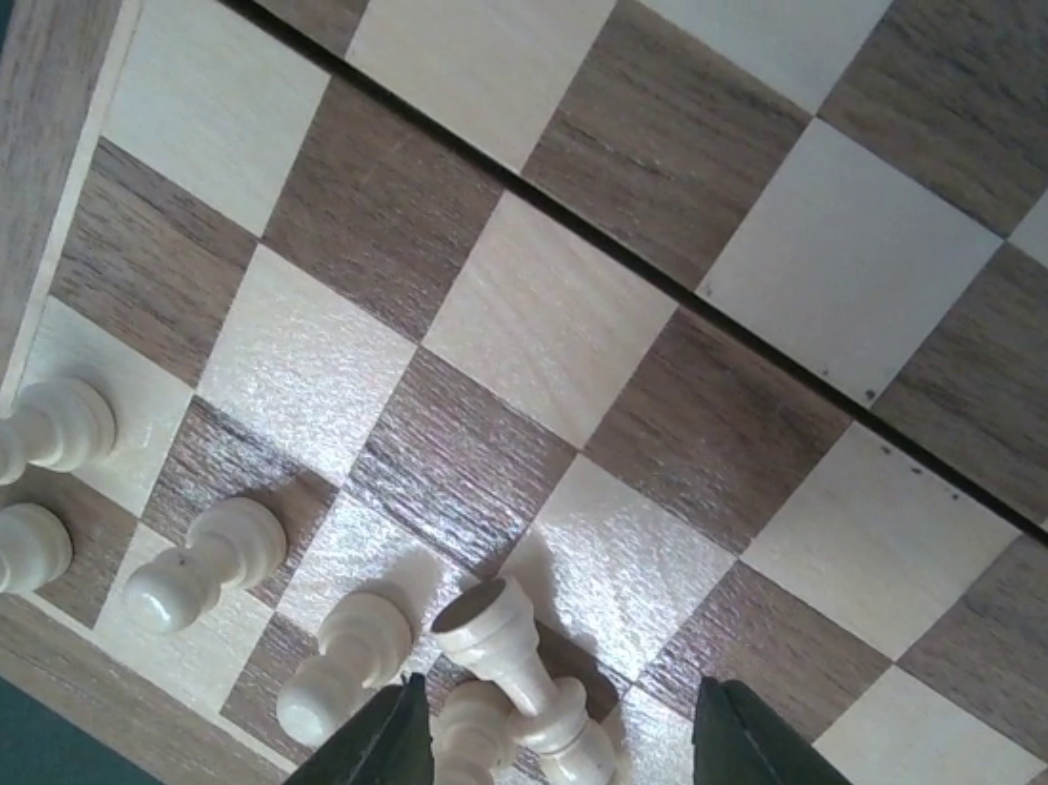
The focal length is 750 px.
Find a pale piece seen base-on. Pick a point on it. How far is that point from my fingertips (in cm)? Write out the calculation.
Where the fingertips would meet: at (562, 718), depth ≈ 9.6 cm
Pale piece seen base-on: at (233, 551), depth ≈ 12.4 cm
Forward = object depth - fingertip depth = 12.4 - 9.6 = 2.8 cm
Right of the fingertips ≈ -5.4 cm
Down from the fingertips ≈ -1.8 cm
Straight-line distance = sqrt(forward^2 + right^2 + down^2) = sqrt(2.8^2 + (-5.4)^2 + (-1.8)^2) = 6.3 cm
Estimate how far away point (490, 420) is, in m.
0.120
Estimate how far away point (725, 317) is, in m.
0.109
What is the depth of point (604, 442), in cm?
11.7
